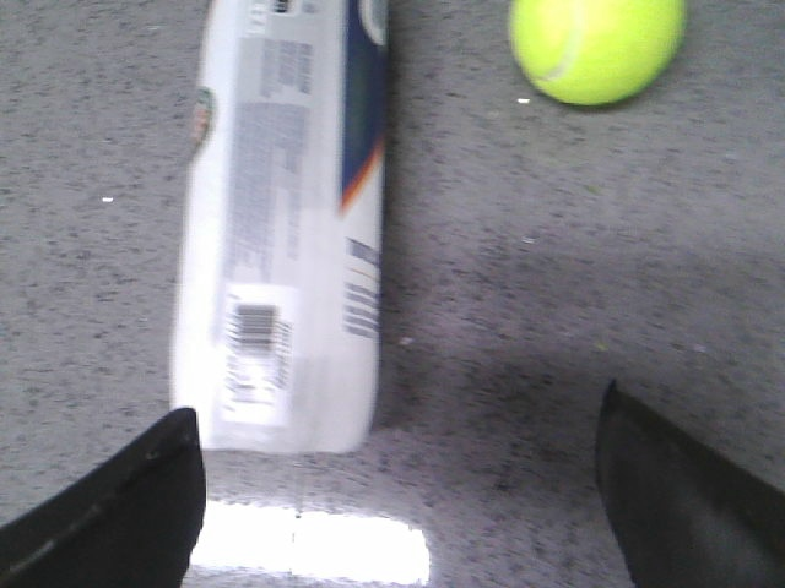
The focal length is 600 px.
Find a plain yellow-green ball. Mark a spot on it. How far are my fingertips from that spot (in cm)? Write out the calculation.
Where the fingertips would meet: at (404, 445), depth ≈ 11.7 cm
Plain yellow-green ball: at (590, 52), depth ≈ 23.7 cm
Forward = object depth - fingertip depth = 23.7 - 11.7 = 12.0 cm
Right of the fingertips ≈ 7.6 cm
Down from the fingertips ≈ -12.1 cm
Total distance = √(forward² + right² + down²) = √(12.0² + 7.6² + (-12.1)²) = 18.7 cm
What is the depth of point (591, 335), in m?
0.258
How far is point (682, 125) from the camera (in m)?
0.276
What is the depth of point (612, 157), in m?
0.275
